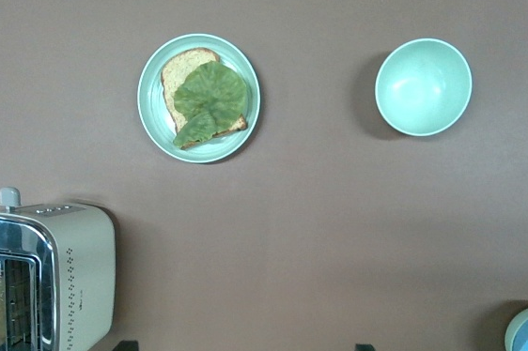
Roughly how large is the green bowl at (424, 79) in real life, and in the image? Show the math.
True size: about 13.5 cm
Opposite edges: (423, 38), (423, 135)
Size in the image = 135 - 38 = 97 px
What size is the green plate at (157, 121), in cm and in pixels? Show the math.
True size: about 19.9 cm
Opposite edges: (198, 34), (198, 162)
Size in the image = 162 - 34 = 128 px
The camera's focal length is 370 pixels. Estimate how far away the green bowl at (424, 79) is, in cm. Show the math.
Distance = focal length * true size / size in the image = 370 * 13.5 / 97 = 51.5 cm
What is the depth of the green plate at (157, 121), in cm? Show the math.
Distance = focal length * true size / size in the image = 370 * 19.9 / 128 = 57.5 cm
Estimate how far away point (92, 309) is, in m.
0.577
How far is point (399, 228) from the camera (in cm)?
60.6
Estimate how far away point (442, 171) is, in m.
0.587
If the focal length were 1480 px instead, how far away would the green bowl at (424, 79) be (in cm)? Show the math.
Distance = focal length * true size / size in the image = 1480 * 13.5 / 97 = 206.0 cm
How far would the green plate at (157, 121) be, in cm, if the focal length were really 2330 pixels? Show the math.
Distance = focal length * true size / size in the image = 2330 * 19.9 / 128 = 362.2 cm
